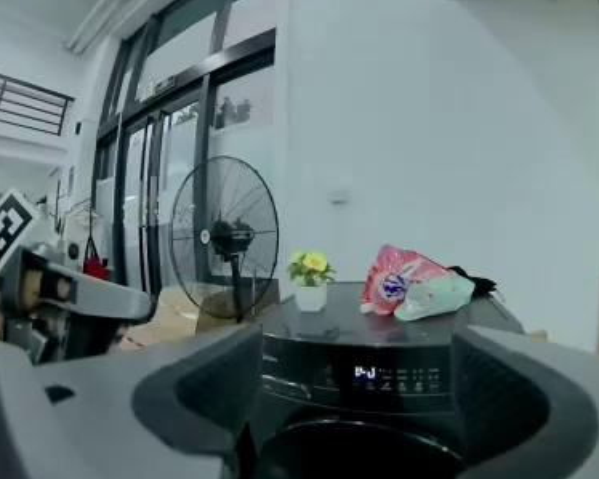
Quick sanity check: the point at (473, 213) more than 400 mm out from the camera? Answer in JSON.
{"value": true}
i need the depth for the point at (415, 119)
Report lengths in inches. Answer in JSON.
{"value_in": 39.6}
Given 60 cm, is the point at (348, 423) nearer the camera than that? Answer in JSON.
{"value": true}
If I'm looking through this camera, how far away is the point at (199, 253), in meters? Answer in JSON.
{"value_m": 2.114}
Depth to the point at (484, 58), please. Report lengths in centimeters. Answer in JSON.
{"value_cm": 79.8}
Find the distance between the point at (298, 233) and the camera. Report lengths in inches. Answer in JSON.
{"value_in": 52.6}
